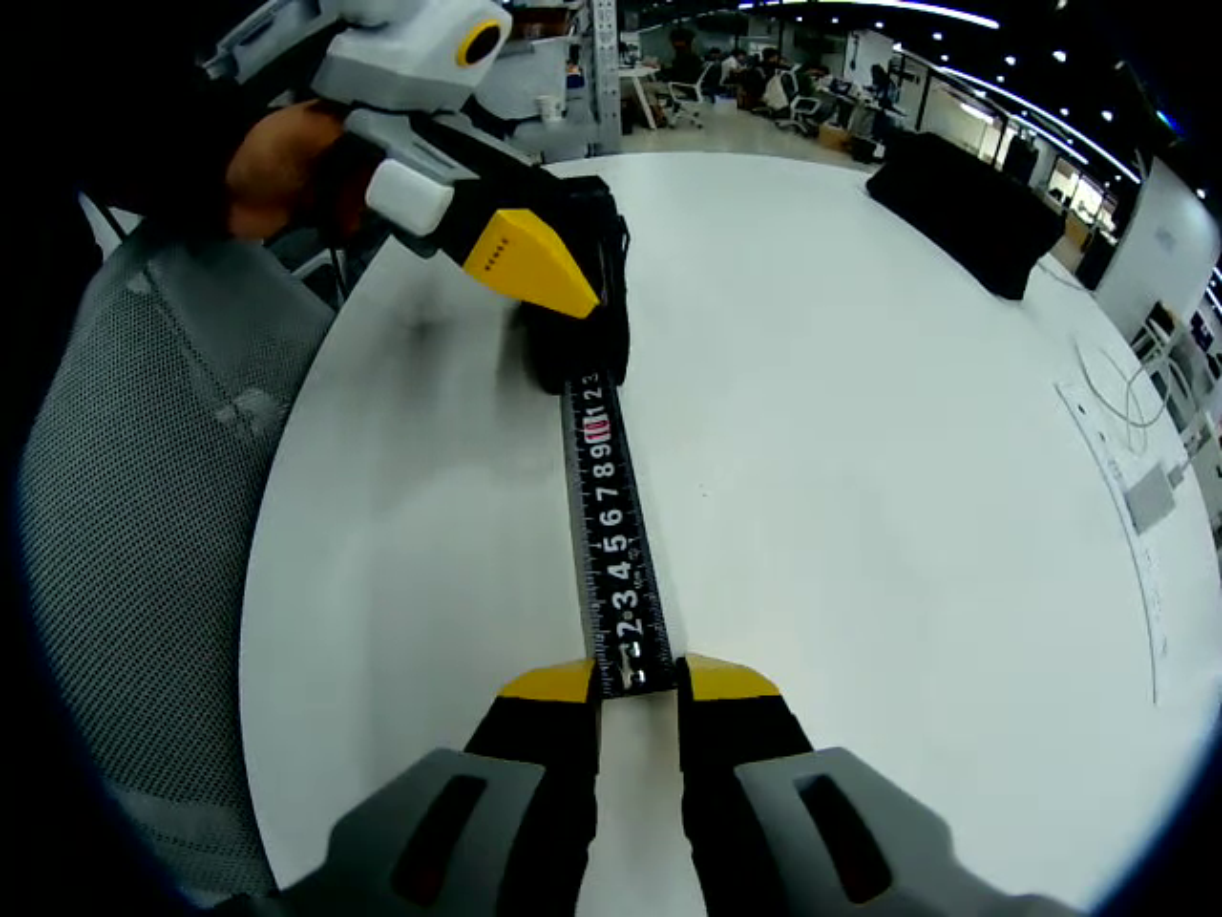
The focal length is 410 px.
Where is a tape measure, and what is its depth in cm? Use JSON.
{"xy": [621, 602], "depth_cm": 12.0}
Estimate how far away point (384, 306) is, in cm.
24.6
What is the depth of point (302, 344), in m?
0.231
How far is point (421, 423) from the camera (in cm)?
18.2
